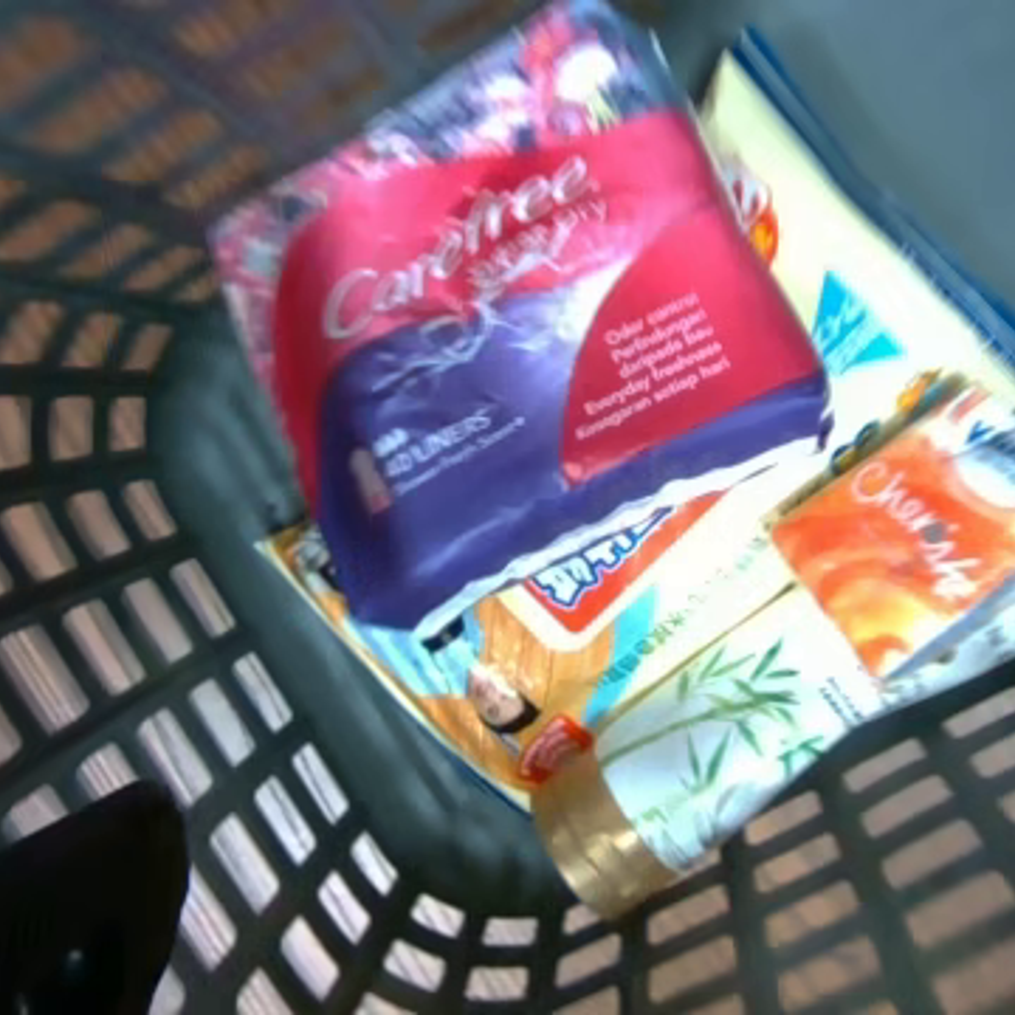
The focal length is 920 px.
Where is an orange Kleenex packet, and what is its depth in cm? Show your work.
Location: (965, 508)
Endpoints: (885, 445), (998, 604)
Apparent size = √((998 − 885)² + (604 − 445)²) = 195 px
Real size ≈ 5.2 cm
Distance = focal length × real size ÷ apparent size = 920 × 5.2 ÷ 195 = 24.5 cm
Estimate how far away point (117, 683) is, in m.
0.240
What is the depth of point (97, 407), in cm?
26.5
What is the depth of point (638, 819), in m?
0.267
